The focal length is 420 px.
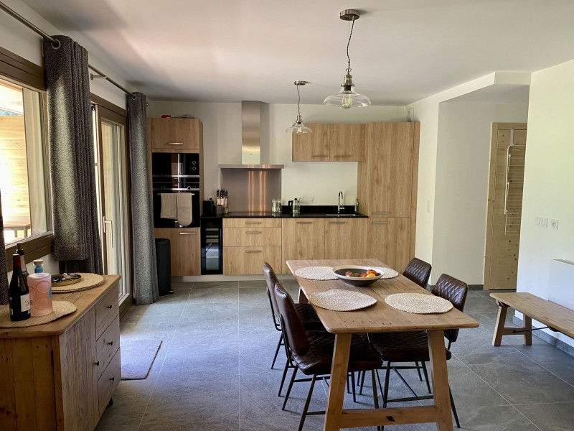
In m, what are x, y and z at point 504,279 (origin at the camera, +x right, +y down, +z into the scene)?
(2.89, 0.85, 5.60)

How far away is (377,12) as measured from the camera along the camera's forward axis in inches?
101

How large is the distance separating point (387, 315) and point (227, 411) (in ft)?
4.09

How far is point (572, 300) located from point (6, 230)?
4.27 meters

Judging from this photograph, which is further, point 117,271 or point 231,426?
point 117,271

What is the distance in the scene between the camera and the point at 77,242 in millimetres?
2922

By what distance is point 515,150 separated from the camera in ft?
17.7

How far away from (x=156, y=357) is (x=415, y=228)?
12.9 feet

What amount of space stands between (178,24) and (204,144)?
3.36 metres

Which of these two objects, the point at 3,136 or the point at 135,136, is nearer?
the point at 3,136

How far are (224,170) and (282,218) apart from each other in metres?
1.17

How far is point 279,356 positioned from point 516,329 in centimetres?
217

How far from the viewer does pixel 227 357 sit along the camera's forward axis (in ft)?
11.6

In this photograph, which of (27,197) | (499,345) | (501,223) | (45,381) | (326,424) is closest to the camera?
(45,381)

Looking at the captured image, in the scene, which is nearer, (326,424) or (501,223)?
(326,424)

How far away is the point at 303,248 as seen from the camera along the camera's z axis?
19.2ft

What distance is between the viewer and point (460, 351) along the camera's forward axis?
3.69 meters

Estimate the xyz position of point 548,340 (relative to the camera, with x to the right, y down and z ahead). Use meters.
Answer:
(2.44, 1.17, 3.94)

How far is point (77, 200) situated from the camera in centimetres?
290

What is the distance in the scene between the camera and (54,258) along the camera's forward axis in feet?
9.62

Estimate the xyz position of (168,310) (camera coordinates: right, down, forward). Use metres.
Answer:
(-1.32, 1.06, 4.68)

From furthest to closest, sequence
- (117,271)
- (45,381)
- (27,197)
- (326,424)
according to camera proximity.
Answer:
(117,271) > (27,197) > (326,424) > (45,381)

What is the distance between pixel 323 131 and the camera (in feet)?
19.4
